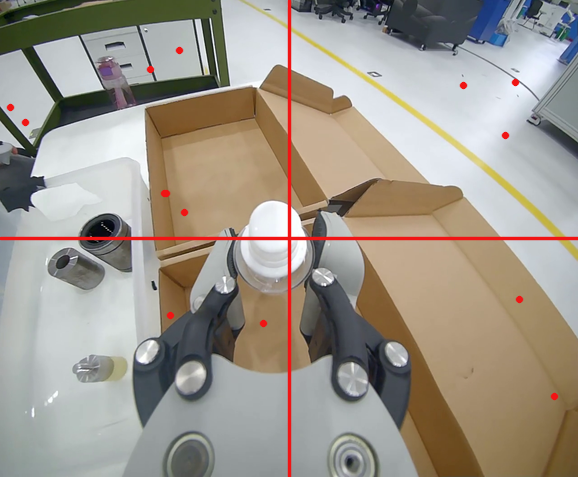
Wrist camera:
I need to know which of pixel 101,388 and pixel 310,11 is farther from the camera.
Of the two, pixel 101,388 and pixel 310,11, the farther is pixel 310,11.
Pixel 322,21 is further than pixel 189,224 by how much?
Seen from the camera, pixel 322,21 lies further off than pixel 189,224 by about 266 cm.
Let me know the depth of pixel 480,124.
Relative to the camera, pixel 480,124 sits at a depth of 168 cm.
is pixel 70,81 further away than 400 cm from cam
No
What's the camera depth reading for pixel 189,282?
Measured from the camera, pixel 189,282 is 27 cm away.
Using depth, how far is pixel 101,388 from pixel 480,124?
The actual distance between pixel 101,388 and pixel 480,124 is close to 260 cm.
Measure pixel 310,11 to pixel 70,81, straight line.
The 3D distance between pixel 310,11 and pixel 70,81 comes to 353 cm.
